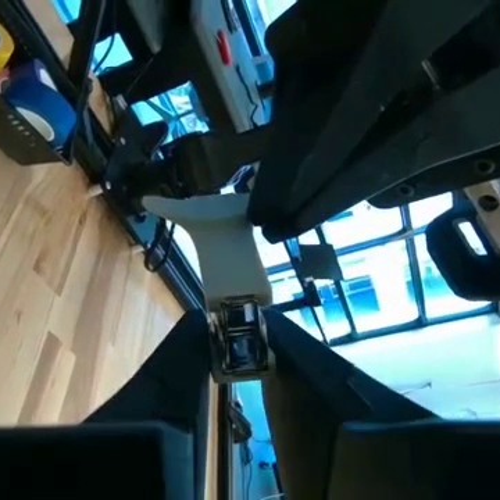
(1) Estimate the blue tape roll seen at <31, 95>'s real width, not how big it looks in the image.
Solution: I'd estimate 3.5 cm.
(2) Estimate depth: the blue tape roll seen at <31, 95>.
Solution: Roughly 37.9 cm from the viewpoint.
